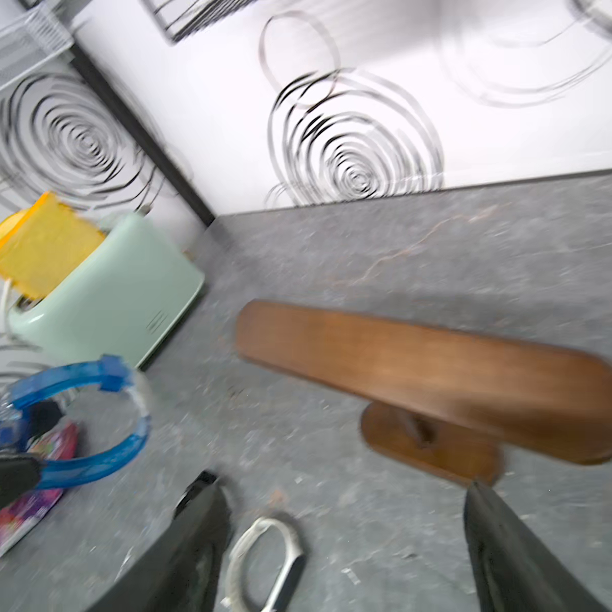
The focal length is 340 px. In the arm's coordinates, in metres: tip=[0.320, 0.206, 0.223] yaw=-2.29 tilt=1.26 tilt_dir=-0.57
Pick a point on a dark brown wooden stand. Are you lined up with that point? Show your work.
Dark brown wooden stand: pixel (436, 447)
Where the gripper would land if lowered vertically: (478, 593)
Error right in the picture ≈ -0.009 m
Error up in the picture ≈ 0.088 m
Picture right, in the arm's axes = (cos(yaw), sin(yaw)) = (cos(-2.29), sin(-2.29)) = (-0.659, -0.752)
Picture up, in the arm's axes = (-sin(yaw), cos(yaw)) = (0.752, -0.659)
Move = error right × picture right + error up × picture up = -0.009 × (-0.659, -0.752) + 0.088 × (0.752, -0.659) = (0.072, -0.051) m
Target = tip + move = (0.320, 0.206) + (0.072, -0.051) = (0.392, 0.155) m
Length of the move = √(0.072² + (-0.051)²) = 0.088 m
Lined up (within 0.02 m)? 0.088 ≥ 0.02, so no
